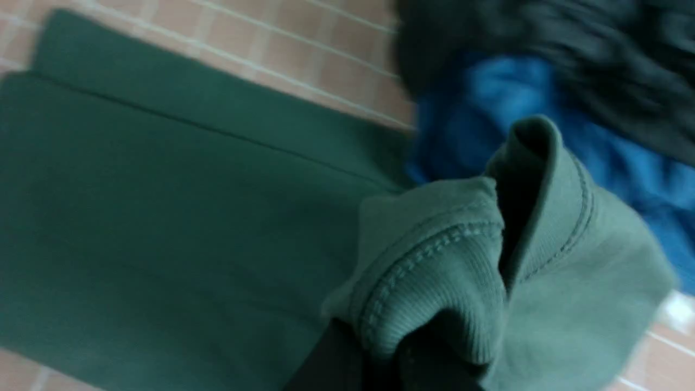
Query: Give me the depth of the surface at <32, 314>. Reply in plain English.
Result: The camera's distance to the surface at <32, 314> comes out to 34.7 cm.
Query: Estimate the distance between the camera and the surface at <151, 205>. Reply in plain English.
Result: Measured from the camera, the surface at <151, 205> is 37.1 cm away.
Query: Determine the distance from the surface at <204, 228> to the surface at <468, 281>. Reply in plain English.
Result: The Euclidean distance from the surface at <204, 228> to the surface at <468, 281> measures 31.0 cm.
